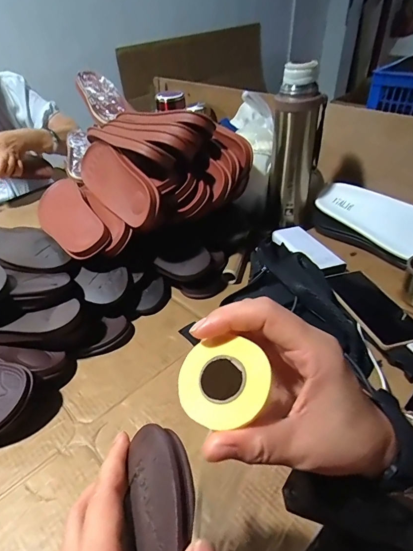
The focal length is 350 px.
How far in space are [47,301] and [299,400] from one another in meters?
0.409

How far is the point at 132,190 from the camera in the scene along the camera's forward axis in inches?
20.62

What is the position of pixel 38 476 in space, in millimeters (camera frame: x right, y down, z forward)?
(-192, 229, 382)

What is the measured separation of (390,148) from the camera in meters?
0.789

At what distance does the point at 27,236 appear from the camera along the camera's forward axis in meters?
0.617

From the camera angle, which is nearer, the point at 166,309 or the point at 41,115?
the point at 166,309

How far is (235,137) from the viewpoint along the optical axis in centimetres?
61.2

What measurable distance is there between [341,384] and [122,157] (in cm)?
48.0

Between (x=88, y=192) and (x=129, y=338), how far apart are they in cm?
28.9

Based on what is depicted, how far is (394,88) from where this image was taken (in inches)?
58.24

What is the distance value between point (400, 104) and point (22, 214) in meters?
1.621

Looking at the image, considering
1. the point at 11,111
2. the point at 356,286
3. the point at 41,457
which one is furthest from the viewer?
the point at 11,111

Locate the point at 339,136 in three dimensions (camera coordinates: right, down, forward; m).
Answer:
(0.312, -0.326, 0.847)

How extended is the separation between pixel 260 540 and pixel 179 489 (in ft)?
0.762

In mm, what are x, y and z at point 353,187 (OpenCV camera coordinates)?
(288, -173, 706)

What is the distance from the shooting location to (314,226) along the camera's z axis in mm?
731

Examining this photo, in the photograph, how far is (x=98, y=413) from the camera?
44.1 centimetres

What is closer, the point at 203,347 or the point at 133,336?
the point at 203,347

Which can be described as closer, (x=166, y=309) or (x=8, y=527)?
(x=8, y=527)

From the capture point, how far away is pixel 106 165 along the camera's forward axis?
574 millimetres

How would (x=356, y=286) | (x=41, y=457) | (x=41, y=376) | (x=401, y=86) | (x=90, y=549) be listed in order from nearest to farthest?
(x=90, y=549) → (x=41, y=457) → (x=41, y=376) → (x=356, y=286) → (x=401, y=86)

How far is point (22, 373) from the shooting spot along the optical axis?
1.396 feet
